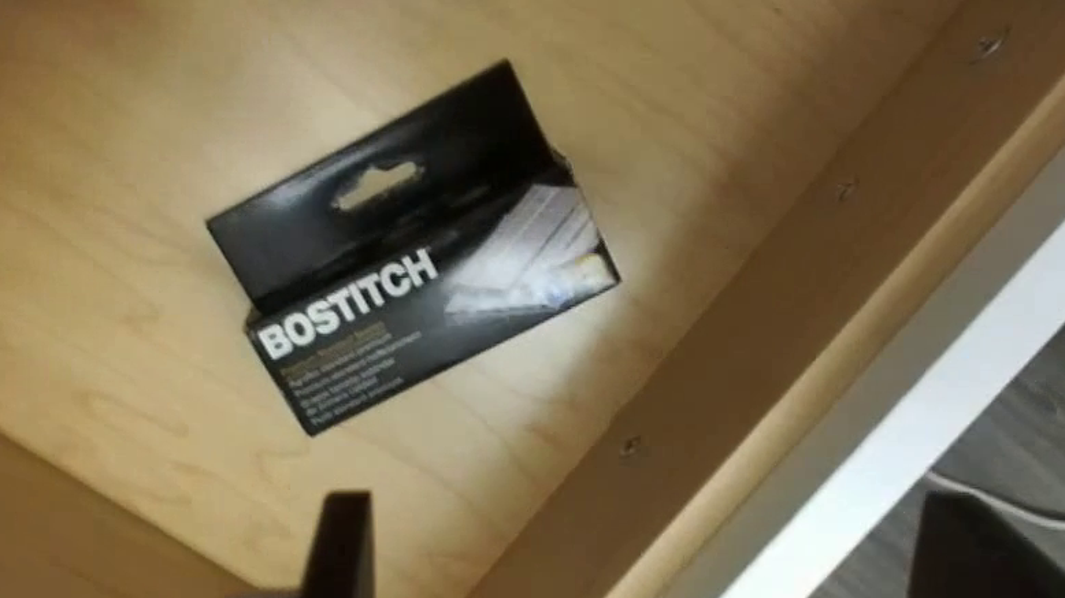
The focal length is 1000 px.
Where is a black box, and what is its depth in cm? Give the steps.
Pixel: (422, 247)
Endpoints: (248, 330), (569, 169)
Apparent size = sqrt((569 - 248)^2 + (330 - 169)^2) = 359 px
True size: about 10.7 cm
Distance = focal length * true size / apparent size = 1000 * 10.7 / 359 = 29.8 cm
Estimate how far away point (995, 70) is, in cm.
27.0
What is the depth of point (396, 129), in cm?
31.6
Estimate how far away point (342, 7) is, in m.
0.30
